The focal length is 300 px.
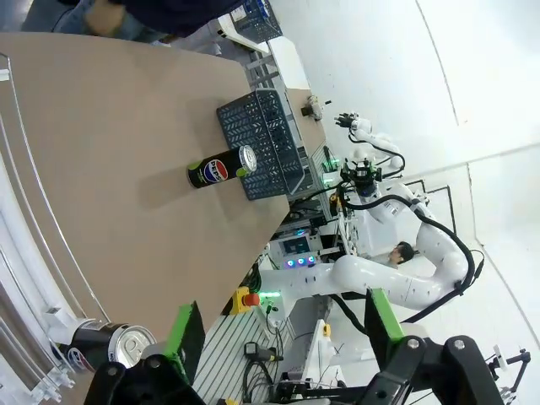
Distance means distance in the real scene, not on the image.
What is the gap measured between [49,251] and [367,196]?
104.5 cm

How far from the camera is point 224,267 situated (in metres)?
0.67

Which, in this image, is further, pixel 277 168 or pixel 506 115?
pixel 506 115

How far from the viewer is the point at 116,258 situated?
1.326ft

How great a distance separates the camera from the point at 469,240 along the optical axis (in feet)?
13.82

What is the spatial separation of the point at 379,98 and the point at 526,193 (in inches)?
111.81

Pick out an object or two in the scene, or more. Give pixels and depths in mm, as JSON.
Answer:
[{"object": "rails", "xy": [21, 229], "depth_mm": 267}, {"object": "dispenser can", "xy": [115, 346], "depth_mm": 217}]

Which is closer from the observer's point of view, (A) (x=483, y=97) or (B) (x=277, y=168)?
(B) (x=277, y=168)

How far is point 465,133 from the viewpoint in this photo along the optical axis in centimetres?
380.5

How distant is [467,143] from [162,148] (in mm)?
4596

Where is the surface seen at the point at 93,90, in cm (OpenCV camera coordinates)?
(-29.6, -20.6, 40.2)

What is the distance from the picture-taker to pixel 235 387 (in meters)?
0.81

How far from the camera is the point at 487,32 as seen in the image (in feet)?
10.35

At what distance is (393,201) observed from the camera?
3.724 feet

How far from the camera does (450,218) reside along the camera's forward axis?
4.25m

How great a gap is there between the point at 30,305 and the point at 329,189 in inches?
100.25

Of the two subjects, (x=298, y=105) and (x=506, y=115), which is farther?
(x=506, y=115)

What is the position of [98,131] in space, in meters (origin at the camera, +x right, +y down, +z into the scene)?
(-0.278, -0.136, 0.408)
